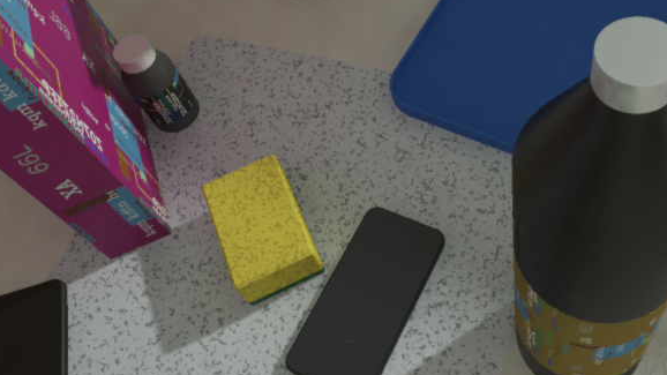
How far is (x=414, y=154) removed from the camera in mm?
596

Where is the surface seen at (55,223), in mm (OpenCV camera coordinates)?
(-236, 30, 643)

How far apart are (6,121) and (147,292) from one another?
0.191 metres

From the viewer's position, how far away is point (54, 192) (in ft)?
1.706

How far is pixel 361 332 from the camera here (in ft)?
1.721

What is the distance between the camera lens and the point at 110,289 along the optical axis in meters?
0.599

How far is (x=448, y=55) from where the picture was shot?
0.633 meters

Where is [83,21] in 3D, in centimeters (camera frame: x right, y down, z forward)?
(-20.7, -13.9, 61.3)

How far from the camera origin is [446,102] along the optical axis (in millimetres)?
610

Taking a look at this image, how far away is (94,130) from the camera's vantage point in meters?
0.522

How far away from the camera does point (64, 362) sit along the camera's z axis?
569mm

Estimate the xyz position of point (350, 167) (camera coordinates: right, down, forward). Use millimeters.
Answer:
(14, -17, 603)

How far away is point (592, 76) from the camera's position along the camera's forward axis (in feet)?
0.803
